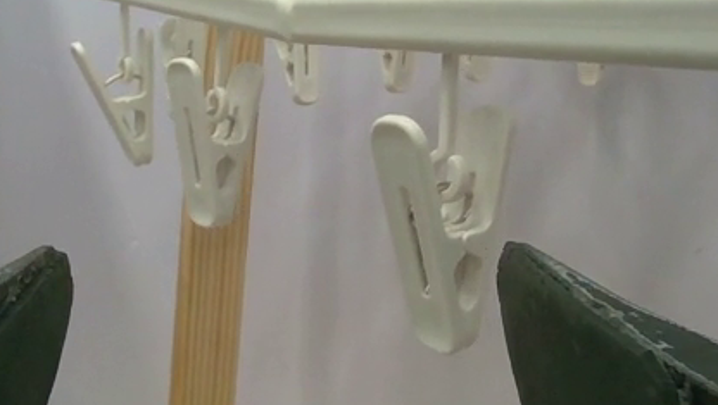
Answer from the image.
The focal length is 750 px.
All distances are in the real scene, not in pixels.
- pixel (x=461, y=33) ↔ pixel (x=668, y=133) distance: 14.7 inches
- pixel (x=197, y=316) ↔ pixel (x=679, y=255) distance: 12.6 inches
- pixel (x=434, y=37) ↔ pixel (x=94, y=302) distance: 27.4 inches
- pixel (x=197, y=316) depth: 20.2 inches
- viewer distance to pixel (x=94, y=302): 30.5 inches
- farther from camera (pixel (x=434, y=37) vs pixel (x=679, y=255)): pixel (x=679, y=255)
